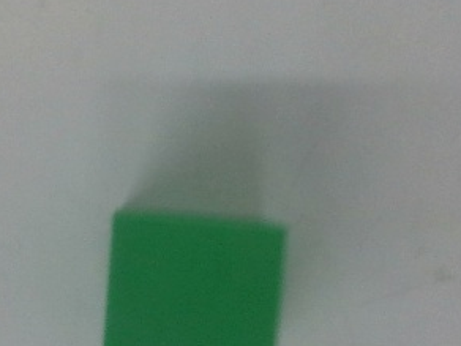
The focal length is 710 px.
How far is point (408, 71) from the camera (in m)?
0.240
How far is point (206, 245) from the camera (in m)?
0.199
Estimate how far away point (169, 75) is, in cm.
24.0
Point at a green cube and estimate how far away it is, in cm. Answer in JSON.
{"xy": [194, 263], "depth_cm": 19.9}
